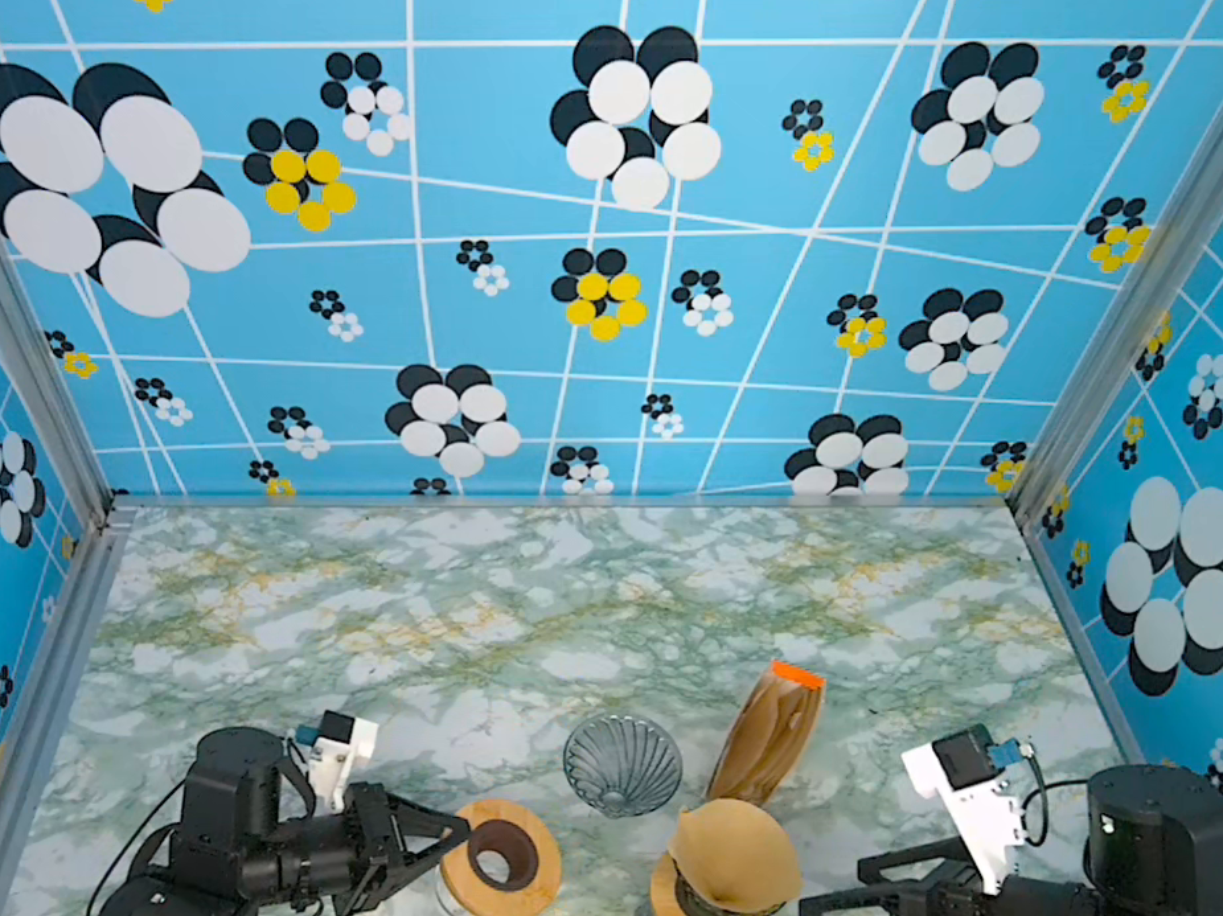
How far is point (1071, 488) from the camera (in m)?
1.18
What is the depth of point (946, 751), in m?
0.58
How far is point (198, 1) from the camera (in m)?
0.83
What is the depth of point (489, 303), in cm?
105.8
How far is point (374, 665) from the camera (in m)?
1.07
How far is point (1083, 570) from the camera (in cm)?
116.6
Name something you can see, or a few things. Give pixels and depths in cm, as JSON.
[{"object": "grey glass dripper cone", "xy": [618, 764], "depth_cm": 95.2}]
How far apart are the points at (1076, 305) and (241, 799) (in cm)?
99.5
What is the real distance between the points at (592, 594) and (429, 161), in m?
0.50
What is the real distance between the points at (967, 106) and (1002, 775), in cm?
65.4
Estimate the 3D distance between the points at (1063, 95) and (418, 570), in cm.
79.7
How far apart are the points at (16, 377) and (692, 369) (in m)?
0.76
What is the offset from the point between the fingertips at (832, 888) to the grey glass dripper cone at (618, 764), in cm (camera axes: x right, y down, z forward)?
-10.4, -2.6, 31.0
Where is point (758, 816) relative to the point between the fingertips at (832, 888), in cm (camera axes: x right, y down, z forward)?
-1.3, -1.7, 13.4
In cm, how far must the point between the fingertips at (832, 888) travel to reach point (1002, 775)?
13.7
